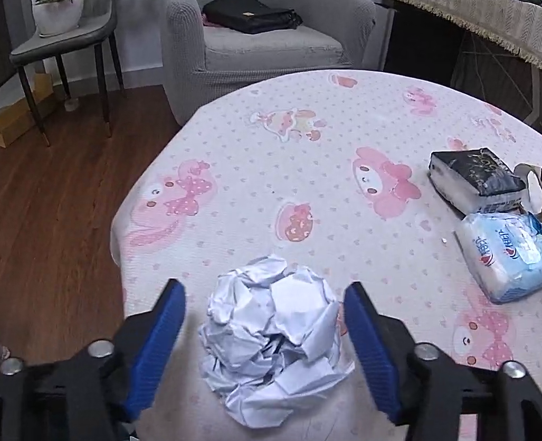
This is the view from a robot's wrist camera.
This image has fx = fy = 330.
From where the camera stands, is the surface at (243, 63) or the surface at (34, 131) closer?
The surface at (243, 63).
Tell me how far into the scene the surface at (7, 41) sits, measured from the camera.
About 63.8 inches.
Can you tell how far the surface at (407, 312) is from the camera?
About 5.7 inches.
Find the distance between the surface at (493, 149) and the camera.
About 10.4 inches.
